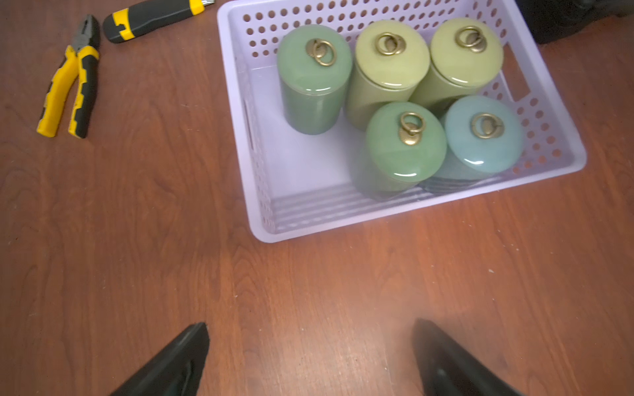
<question>Depth estimate for the green canister at (313, 52), please. [mm] A rough figure will do. Return JSON.</question>
<answer>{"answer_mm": 220}</answer>
<question>Any idea how wide the green canister at (313, 52) is? [mm] A rough figure will do. Return JSON.</question>
<answer>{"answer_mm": 73}</answer>
